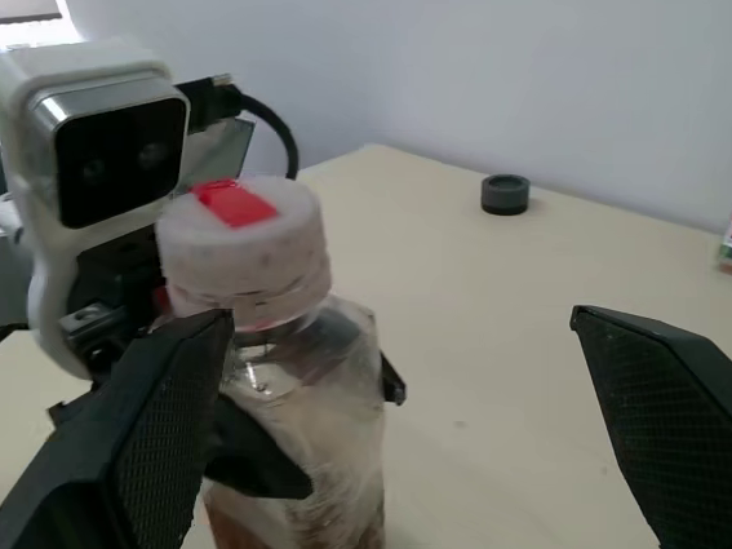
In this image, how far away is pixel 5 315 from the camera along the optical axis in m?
0.207

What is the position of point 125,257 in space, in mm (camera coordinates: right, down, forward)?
(-76, -5, 160)

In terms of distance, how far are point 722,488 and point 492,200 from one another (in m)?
0.606

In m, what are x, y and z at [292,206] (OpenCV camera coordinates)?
(-0.020, -0.019, 0.142)

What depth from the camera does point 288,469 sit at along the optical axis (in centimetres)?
14.0

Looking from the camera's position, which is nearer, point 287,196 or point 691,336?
point 691,336

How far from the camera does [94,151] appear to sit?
135mm

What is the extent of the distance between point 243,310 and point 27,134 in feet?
0.237

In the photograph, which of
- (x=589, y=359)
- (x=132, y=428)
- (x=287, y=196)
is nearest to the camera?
(x=132, y=428)

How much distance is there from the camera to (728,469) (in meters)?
0.063

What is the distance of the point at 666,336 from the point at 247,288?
0.094 metres

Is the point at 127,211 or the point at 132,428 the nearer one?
the point at 132,428

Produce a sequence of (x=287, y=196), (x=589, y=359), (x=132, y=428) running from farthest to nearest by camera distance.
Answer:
(x=287, y=196)
(x=589, y=359)
(x=132, y=428)

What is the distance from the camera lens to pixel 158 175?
15.3 cm

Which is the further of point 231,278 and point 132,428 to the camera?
point 231,278

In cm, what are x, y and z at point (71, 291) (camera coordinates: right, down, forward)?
(-9.6, 0.6, 16.4)

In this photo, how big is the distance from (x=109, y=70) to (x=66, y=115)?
0.023 m

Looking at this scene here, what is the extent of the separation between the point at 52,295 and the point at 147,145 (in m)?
0.061

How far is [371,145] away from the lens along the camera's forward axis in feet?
2.948

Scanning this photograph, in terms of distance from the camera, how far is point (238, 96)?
198 mm

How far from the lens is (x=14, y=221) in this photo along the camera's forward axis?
20.0 centimetres

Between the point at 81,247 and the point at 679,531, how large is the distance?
0.163m

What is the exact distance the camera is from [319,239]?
14.0cm
